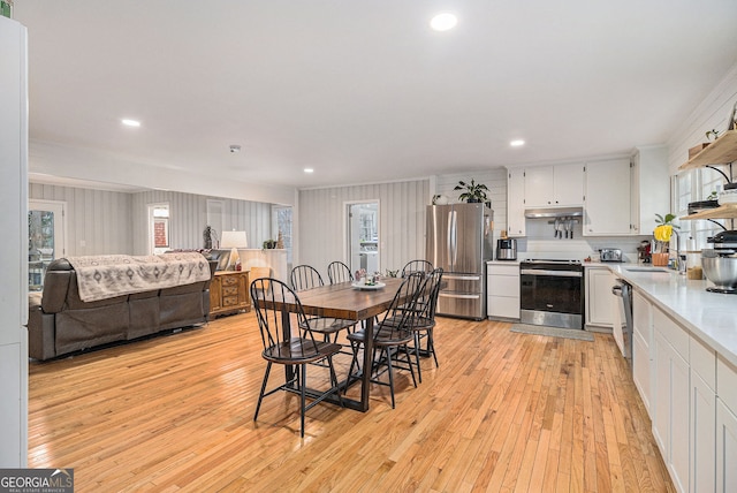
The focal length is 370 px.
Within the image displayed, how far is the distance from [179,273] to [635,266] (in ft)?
17.9

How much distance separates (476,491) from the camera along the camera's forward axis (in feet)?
6.10

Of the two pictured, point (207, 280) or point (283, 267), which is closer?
point (207, 280)

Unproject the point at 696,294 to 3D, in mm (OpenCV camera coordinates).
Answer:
(1847, 269, 2113)

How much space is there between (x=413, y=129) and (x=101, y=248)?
7.56 m

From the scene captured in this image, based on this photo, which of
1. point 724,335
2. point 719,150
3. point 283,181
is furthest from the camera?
point 283,181

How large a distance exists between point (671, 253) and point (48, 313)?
259 inches

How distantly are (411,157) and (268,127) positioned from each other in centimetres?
211

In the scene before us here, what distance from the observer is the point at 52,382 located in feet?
10.6

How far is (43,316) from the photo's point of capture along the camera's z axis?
3664 mm

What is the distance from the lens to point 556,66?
2.46 meters

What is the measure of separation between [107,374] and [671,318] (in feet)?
14.0

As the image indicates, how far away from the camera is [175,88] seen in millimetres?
2814

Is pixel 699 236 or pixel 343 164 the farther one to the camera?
pixel 343 164

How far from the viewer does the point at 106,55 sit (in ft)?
7.63

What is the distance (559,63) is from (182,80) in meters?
2.58

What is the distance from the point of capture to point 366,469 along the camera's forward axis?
80.0 inches

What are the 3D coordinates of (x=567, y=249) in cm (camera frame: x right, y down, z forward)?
(296, 4, 559)

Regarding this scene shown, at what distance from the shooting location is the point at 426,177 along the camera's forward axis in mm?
6648

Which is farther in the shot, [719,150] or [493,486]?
[719,150]

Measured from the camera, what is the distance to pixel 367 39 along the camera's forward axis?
2.15m

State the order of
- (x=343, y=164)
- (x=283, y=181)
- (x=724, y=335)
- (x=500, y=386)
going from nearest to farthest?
(x=724, y=335) < (x=500, y=386) < (x=343, y=164) < (x=283, y=181)

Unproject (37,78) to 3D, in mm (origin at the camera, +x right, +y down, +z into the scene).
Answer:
(-2322, -1175, 2629)
